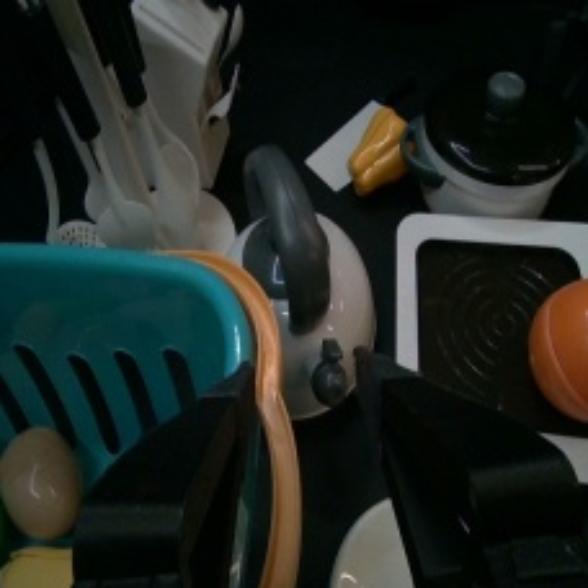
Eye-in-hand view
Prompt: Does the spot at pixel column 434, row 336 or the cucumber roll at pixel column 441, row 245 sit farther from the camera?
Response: I can't tell, because I don't see any cucumber roll.

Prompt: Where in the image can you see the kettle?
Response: column 303, row 261

